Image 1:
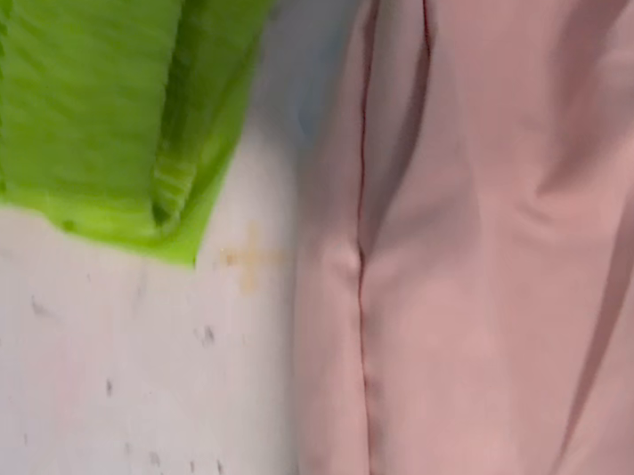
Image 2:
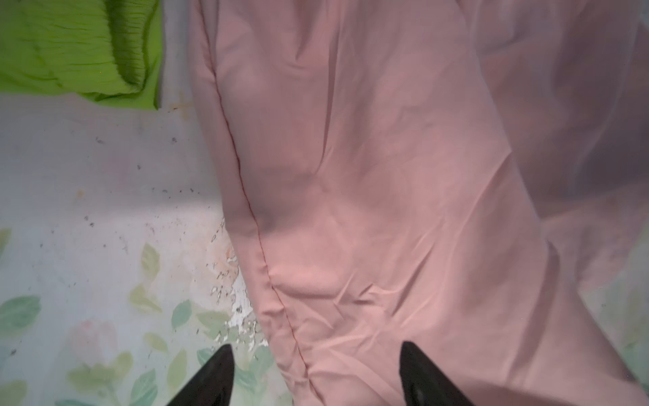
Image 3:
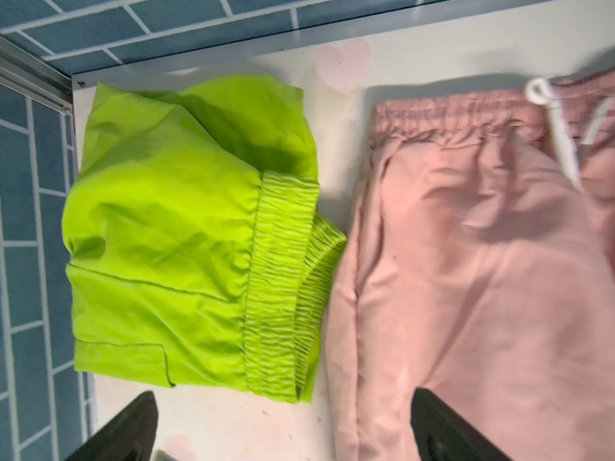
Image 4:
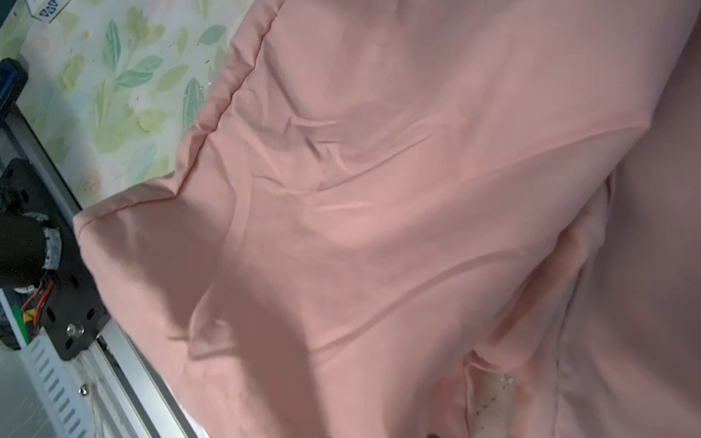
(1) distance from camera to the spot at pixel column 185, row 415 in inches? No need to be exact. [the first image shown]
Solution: 9 inches
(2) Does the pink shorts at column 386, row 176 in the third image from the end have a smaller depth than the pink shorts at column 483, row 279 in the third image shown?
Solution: yes
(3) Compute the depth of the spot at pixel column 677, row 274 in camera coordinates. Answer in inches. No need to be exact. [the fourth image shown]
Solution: 7 inches
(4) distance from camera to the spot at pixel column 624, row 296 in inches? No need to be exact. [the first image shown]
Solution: 8 inches
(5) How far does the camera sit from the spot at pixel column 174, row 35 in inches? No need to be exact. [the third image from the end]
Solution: 8 inches
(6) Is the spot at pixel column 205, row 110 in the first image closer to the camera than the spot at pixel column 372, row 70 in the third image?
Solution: yes
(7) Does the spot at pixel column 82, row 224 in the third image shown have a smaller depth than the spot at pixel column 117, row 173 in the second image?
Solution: no
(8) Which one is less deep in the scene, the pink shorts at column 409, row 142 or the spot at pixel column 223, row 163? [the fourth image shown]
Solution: the pink shorts at column 409, row 142
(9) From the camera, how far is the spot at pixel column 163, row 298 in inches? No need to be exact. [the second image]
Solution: 8 inches
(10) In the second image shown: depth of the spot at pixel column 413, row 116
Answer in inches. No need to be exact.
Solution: 6 inches
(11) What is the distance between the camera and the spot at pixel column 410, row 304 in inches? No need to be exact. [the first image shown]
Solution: 7 inches
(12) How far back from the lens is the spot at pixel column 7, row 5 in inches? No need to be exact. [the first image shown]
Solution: 7 inches
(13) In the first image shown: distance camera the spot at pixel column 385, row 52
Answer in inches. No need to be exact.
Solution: 8 inches
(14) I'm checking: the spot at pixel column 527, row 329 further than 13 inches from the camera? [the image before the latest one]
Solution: no
